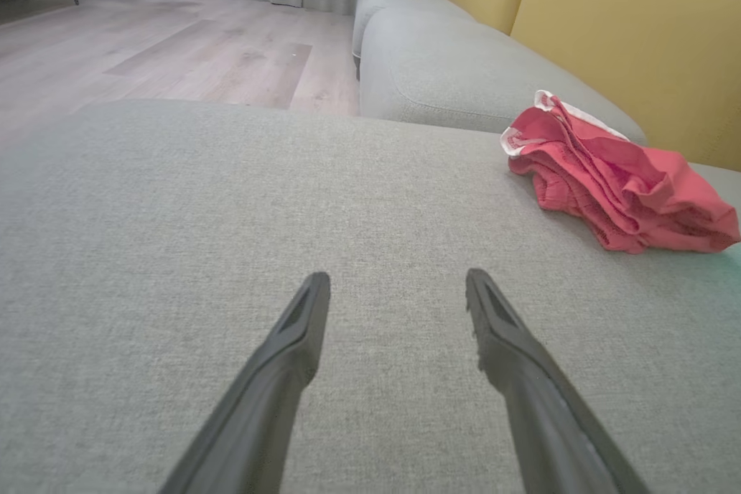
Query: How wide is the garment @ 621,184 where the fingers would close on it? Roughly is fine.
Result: 3 inches
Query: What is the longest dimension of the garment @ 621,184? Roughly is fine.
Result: 8 inches
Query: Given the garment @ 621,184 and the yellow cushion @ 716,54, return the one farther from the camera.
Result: the yellow cushion
